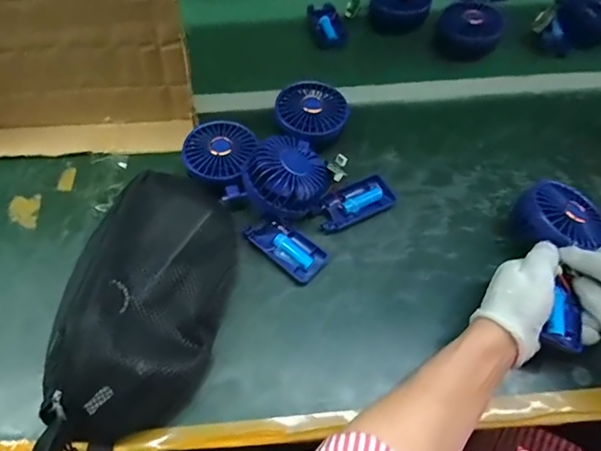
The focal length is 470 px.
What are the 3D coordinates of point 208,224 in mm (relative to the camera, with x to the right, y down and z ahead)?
(-93, 0, 461)

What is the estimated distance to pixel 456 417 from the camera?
1.277ft

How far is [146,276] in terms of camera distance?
421mm

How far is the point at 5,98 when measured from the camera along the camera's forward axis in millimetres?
536

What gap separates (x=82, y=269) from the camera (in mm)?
401

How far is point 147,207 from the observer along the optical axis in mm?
445

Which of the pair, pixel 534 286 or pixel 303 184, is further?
pixel 303 184

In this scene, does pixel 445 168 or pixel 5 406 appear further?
pixel 445 168

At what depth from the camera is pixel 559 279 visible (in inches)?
18.26

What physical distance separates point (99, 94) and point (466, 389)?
1.674 ft

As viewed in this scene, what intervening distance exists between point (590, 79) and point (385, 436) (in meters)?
0.59

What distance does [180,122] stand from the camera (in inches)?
23.57

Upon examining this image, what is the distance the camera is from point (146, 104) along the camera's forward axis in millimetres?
576

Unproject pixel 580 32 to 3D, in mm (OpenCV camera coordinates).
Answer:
(428, -296, 776)

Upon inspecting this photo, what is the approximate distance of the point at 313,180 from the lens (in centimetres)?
50.3

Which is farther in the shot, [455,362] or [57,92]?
[57,92]

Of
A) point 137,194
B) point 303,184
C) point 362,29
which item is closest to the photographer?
point 137,194

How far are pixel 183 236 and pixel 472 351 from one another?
28.1 centimetres

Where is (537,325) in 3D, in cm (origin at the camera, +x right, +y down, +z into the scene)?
(20.3, 8.7, 42.4)

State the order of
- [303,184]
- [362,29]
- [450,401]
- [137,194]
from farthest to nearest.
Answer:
1. [362,29]
2. [303,184]
3. [137,194]
4. [450,401]

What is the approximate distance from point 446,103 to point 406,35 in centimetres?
15.3

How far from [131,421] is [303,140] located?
35.3 cm

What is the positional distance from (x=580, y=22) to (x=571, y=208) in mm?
409
